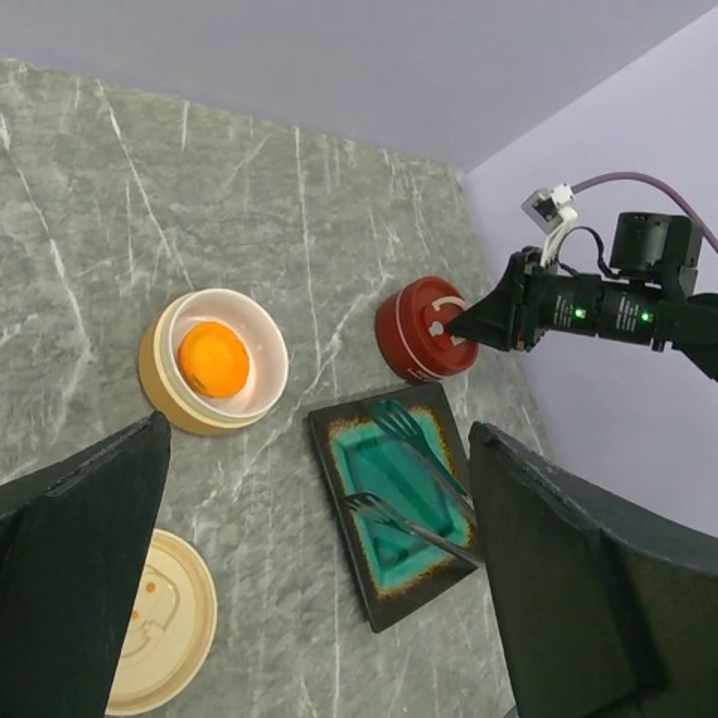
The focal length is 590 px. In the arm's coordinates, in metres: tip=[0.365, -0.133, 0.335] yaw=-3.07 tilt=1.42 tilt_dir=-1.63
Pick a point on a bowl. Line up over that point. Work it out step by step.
Bowl: at (163, 392)
Spot straight below the gripper: (6, 570)
Gap right in the picture ≈ 0.067 m
Gap up in the picture ≈ 0.132 m
Picture right, in the arm's axes = (cos(yaw), sin(yaw)) = (cos(-3.07), sin(-3.07)) = (-0.997, -0.072)
Picture up, in the arm's axes = (-sin(yaw), cos(yaw)) = (0.072, -0.997)
Move = gap right · picture right + gap up · picture up = 0.067 · (-0.997, -0.072) + 0.132 · (0.072, -0.997) = (-0.057, -0.136) m
New position = tip + move = (0.365, -0.133) + (-0.057, -0.136) = (0.308, -0.269) m
Distance to move = √((-0.057)² + (-0.136)²) = 0.147 m
Lined up before the move (within 0.02 m)? 0.147 ≥ 0.02, so no
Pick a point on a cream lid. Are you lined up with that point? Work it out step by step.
Cream lid: at (163, 621)
Spot straight below the gripper: (6, 570)
Gap right in the picture ≈ 0.109 m
Gap up in the picture ≈ -0.023 m
Picture right, in the arm's axes = (cos(yaw), sin(yaw)) = (cos(-3.07), sin(-3.07)) = (-0.997, -0.072)
Picture up, in the arm's axes = (-sin(yaw), cos(yaw)) = (0.072, -0.997)
Move = gap right · picture right + gap up · picture up = 0.109 · (-0.997, -0.072) + (-0.023) · (0.072, -0.997) = (-0.110, 0.015) m
New position = tip + move = (0.365, -0.133) + (-0.110, 0.015) = (0.255, -0.118) m
Distance to move = √((-0.110)² + 0.015²) = 0.111 m
Lined up (within 0.02 m)? 0.111 ≥ 0.02, so no
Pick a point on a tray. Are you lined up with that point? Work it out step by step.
Tray: at (346, 522)
Spot straight below the gripper: (6, 570)
Gap right in the picture ≈ 0.266 m
Gap up in the picture ≈ 0.070 m
Picture right, in the arm's axes = (cos(yaw), sin(yaw)) = (cos(-3.07), sin(-3.07)) = (-0.997, -0.072)
Picture up, in the arm's axes = (-sin(yaw), cos(yaw)) = (0.072, -0.997)
Move = gap right · picture right + gap up · picture up = 0.266 · (-0.997, -0.072) + 0.070 · (0.072, -0.997) = (-0.260, -0.089) m
New position = tip + move = (0.365, -0.133) + (-0.260, -0.089) = (0.105, -0.222) m
Distance to move = √((-0.260)² + (-0.089)²) = 0.275 m
Lined up (within 0.02 m)? 0.275 ≥ 0.02, so no
